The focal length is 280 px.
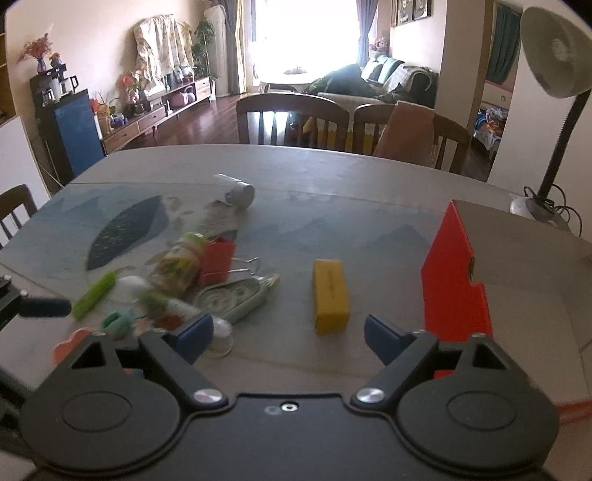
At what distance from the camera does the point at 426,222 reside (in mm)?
387

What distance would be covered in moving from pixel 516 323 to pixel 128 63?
372.3 cm

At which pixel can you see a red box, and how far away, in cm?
(459, 281), 19.8 cm

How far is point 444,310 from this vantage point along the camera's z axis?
8.54 inches

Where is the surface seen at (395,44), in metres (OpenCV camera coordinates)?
(1.423, -2.853, 2.769)

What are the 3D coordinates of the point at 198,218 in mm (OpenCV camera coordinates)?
(-138, -52, 394)

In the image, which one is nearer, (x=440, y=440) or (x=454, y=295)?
(x=440, y=440)

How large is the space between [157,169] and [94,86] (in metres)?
2.658

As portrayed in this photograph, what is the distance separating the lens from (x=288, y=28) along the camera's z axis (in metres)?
3.369

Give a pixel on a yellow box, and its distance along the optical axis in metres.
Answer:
(330, 296), 0.252 metres

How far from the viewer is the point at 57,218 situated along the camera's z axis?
0.413 m

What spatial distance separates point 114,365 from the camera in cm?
6.2

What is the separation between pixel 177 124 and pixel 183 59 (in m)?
1.050

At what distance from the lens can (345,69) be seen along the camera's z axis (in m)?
1.814

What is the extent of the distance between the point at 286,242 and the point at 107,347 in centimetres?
29.1

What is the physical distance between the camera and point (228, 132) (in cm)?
285.1

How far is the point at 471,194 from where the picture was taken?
45.6 cm

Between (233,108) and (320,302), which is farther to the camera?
(233,108)

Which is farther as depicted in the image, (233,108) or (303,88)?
(233,108)
